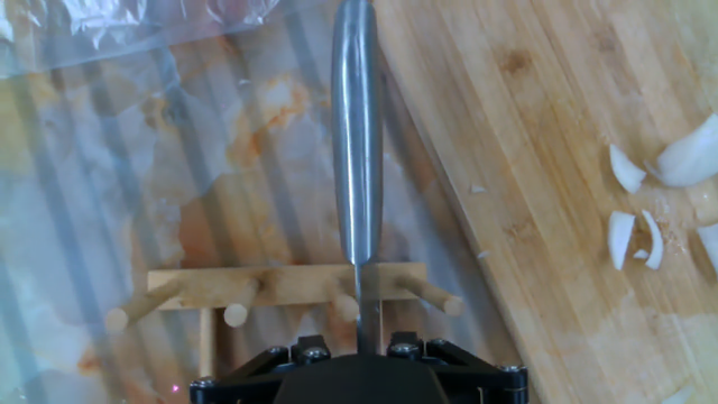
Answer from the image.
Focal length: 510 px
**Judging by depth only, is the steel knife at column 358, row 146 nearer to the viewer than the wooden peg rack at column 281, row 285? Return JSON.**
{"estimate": true}

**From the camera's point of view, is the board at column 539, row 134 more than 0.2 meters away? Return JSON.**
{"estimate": true}

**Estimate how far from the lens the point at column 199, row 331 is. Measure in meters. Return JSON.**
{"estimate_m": 0.296}

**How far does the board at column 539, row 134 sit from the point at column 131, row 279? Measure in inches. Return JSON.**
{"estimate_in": 10.1}

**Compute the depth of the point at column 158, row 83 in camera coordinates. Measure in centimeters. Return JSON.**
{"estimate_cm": 29.9}

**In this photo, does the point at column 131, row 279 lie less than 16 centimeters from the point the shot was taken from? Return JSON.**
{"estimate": false}

